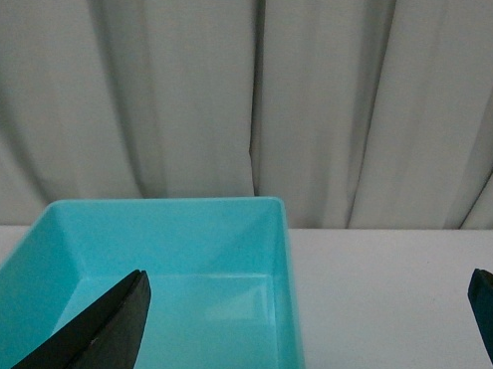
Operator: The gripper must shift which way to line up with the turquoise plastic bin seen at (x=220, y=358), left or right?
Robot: left
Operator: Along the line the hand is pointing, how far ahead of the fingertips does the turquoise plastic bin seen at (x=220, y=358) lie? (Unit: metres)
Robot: 0.160
